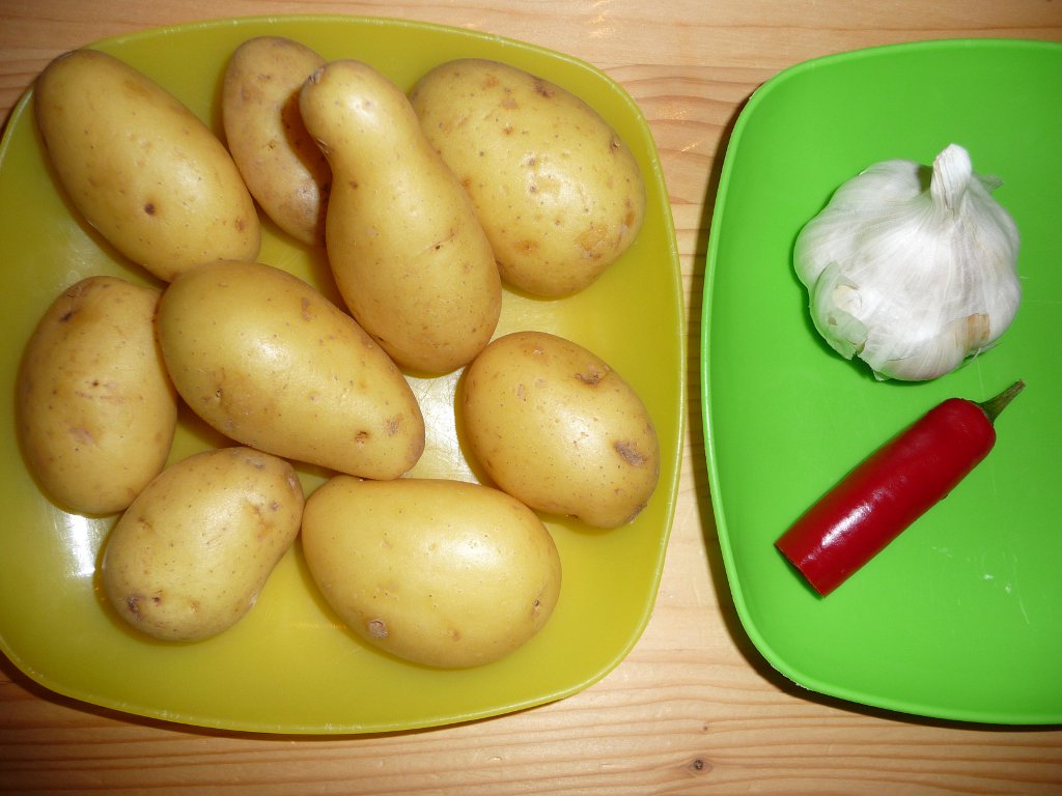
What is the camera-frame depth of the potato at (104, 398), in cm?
23.0
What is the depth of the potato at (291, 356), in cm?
22.6
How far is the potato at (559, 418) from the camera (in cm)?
23.6
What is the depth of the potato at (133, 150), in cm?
22.9
